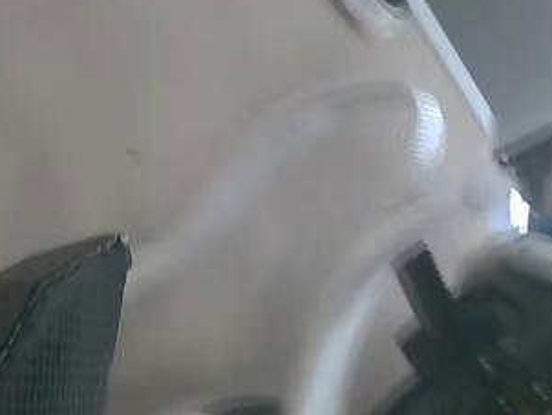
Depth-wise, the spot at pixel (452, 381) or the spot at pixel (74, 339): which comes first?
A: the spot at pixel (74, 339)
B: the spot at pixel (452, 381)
A
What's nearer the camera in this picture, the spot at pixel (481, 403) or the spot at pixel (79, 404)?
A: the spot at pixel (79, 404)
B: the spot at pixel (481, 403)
A
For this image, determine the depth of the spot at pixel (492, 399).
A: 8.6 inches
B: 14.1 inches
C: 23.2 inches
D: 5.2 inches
A
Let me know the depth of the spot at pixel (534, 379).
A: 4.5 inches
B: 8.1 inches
B
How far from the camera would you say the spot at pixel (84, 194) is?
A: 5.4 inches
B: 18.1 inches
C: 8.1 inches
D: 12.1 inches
C
